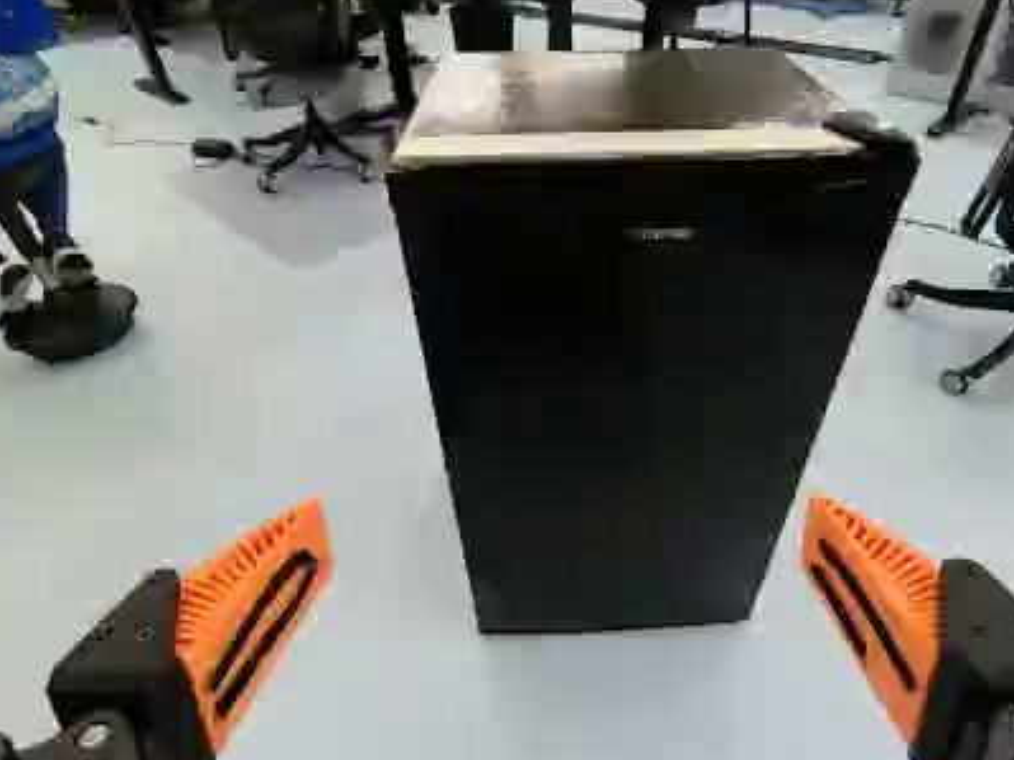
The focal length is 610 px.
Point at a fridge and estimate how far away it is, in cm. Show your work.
Pixel: (644, 382)
Opposite edges: (420, 343), (851, 337)
Apparent size = sqrt((851 - 420)^2 + (343 - 337)^2) = 431 px
Real size ≈ 45.2 cm
Distance from the camera = focal length * real size / apparent size = 610 * 45.2 / 431 = 64.0 cm
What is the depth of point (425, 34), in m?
4.366
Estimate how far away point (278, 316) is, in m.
1.767
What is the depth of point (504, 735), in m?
0.891
